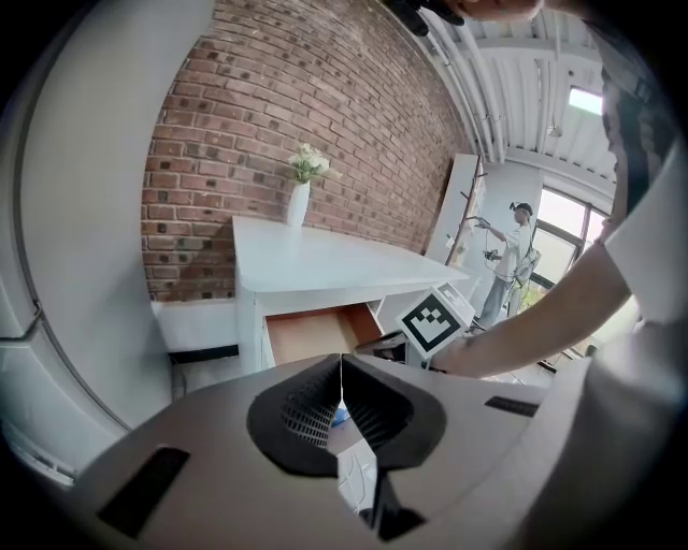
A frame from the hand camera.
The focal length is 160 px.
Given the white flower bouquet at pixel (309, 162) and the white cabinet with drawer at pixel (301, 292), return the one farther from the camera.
white flower bouquet
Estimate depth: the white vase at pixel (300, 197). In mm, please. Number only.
601
